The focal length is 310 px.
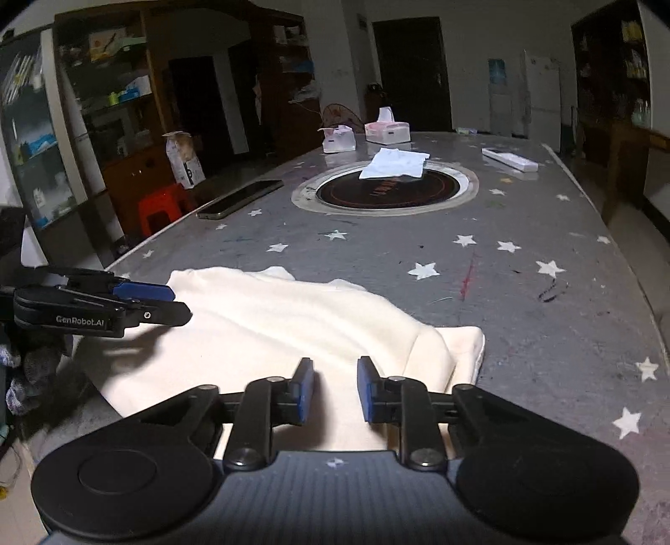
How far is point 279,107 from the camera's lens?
326.8 centimetres

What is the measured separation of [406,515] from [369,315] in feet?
0.469

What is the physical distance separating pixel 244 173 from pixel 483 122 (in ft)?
11.484

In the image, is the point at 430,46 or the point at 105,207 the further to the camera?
the point at 430,46

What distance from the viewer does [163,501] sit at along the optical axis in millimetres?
39

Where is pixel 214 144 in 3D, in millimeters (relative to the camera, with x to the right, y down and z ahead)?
(-1902, -2309, 4271)

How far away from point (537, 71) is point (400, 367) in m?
4.536

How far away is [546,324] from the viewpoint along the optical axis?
0.614ft

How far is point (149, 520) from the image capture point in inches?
1.31

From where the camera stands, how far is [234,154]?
4.542 meters

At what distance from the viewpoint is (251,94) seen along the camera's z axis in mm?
3911

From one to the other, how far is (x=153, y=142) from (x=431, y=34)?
4.032 m

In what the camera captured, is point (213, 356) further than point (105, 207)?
No

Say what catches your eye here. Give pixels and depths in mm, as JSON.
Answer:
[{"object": "white remote", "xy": [509, 158], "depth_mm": 507}, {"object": "white cloth", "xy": [396, 164], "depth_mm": 561}]

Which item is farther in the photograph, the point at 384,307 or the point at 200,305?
the point at 200,305

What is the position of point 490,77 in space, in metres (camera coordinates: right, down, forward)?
(2.214, -3.030, 3.248)

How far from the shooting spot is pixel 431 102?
3.846 m

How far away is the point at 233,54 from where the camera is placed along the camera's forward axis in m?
3.609
